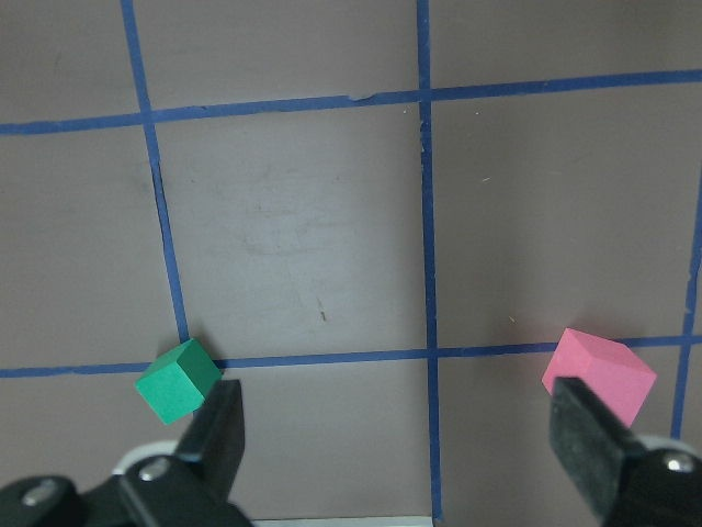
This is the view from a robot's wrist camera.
Operator: Sweeping your gaze from the left side of the picture, which of the pink cube at <608, 367> or the green cube at <173, 384> would you notice earlier?
Robot: The green cube
Operator: If this photo were mirrored horizontally, which would appear on the right, the green cube at <173, 384> or the pink cube at <608, 367>?
Robot: The green cube
